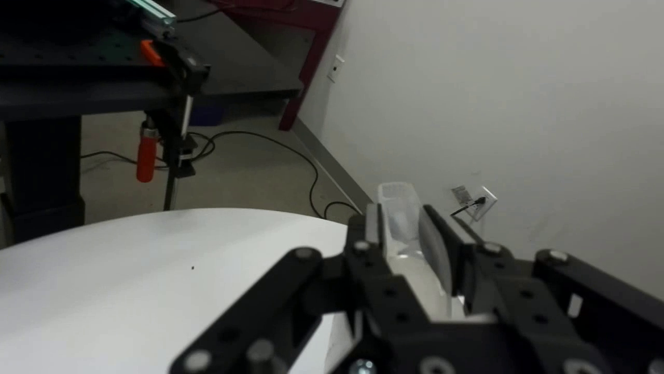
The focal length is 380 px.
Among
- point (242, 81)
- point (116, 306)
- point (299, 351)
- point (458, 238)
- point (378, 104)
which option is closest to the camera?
point (299, 351)

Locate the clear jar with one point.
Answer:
(400,199)

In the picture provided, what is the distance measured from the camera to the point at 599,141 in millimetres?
1018

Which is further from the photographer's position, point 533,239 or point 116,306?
point 533,239

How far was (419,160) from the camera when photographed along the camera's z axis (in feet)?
4.744

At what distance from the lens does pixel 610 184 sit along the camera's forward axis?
102.8cm

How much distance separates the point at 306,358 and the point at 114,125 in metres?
1.436

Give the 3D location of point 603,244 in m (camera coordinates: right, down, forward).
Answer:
(0.766, 0.160, 1.080)

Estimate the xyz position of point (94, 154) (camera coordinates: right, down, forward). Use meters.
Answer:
(-0.821, -0.117, 1.314)

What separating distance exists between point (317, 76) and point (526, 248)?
1.077 metres

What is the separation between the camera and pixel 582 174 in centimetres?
107.2

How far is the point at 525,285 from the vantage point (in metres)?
0.101

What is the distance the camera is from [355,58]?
1516 millimetres

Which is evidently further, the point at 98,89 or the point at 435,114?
the point at 435,114

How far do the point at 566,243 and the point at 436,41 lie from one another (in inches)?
29.78

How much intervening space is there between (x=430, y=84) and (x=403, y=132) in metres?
0.213

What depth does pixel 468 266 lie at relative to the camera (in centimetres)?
13.5

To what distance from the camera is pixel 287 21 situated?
1310mm
